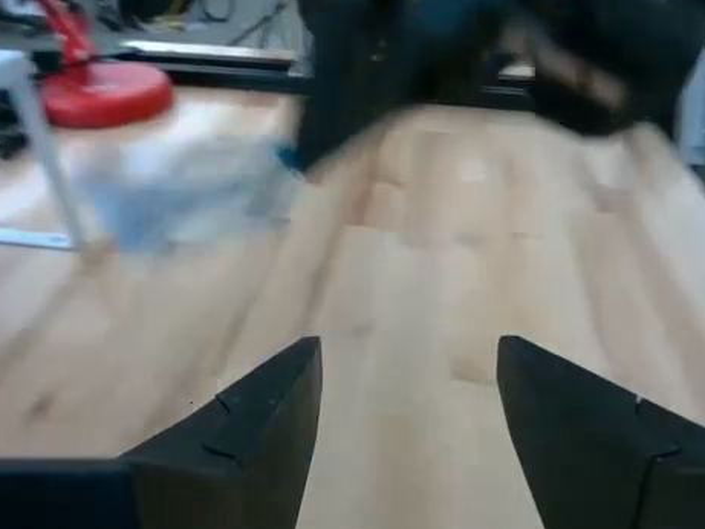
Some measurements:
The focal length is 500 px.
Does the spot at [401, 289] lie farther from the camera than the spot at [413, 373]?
Yes

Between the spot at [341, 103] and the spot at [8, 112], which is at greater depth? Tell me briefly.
The spot at [8, 112], I'd say.

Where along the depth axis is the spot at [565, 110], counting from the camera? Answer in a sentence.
That's 18.3 centimetres.

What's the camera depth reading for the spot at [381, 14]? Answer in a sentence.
It's roughly 15.4 centimetres from the lens.

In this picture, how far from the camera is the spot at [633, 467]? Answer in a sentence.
The camera is 6.1 centimetres from the spot at [633, 467].

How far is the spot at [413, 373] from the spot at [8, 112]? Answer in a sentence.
The distance is about 52.7 centimetres.

